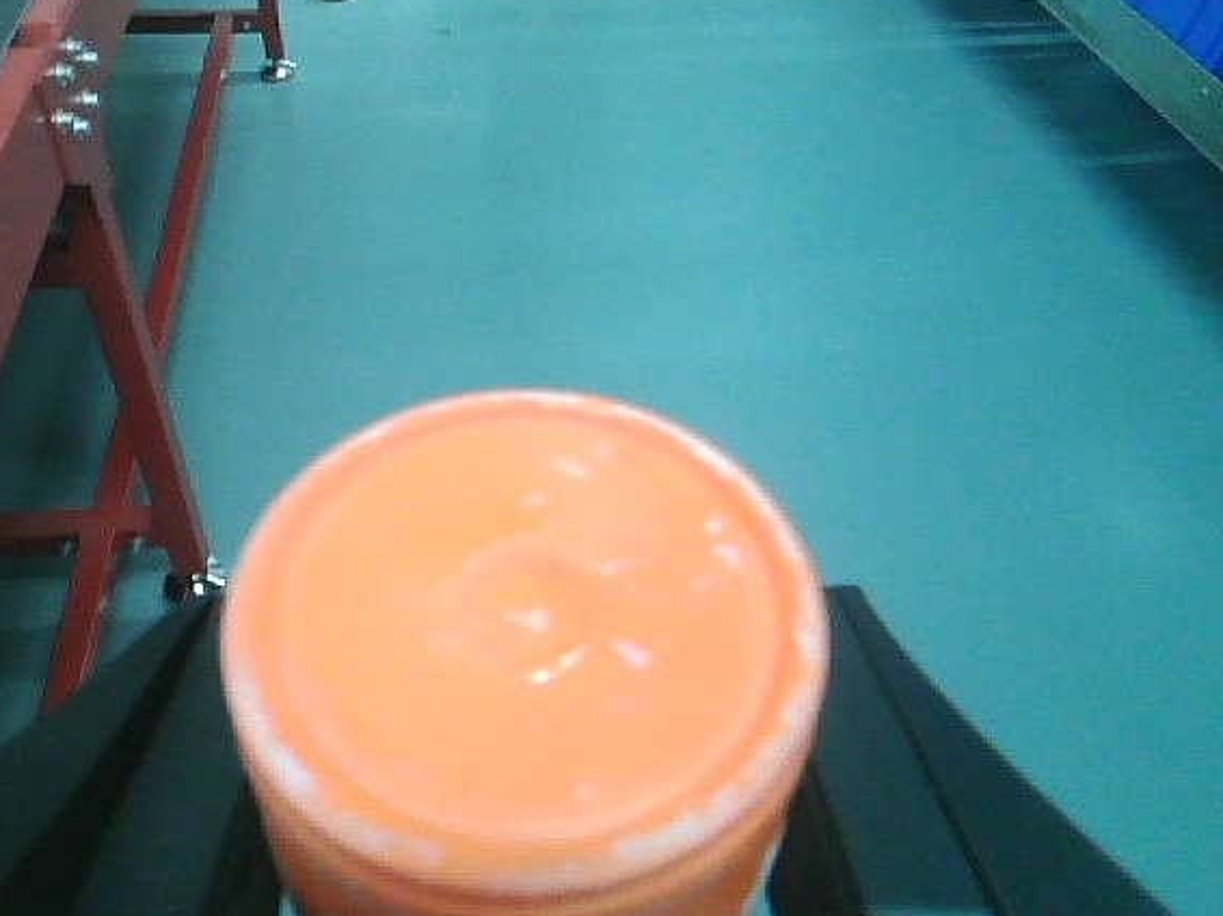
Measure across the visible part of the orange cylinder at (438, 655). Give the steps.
Physical size ≈ 5.1 cm
Edge pixels: (221, 655), (826, 655)
Apparent size = 826 − 221 = 605 px
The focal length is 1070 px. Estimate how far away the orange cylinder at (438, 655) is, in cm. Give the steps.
Depth = focal length × physical size ÷ apparent size = 1070 × 5.1 ÷ 605 = 9.0 cm
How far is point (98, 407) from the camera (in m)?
1.585
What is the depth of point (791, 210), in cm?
199.7
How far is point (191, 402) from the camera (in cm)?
158.5
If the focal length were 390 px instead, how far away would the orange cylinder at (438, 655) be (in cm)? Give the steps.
Depth = focal length × physical size ÷ apparent size = 390 × 5.1 ÷ 605 = 3.3 cm
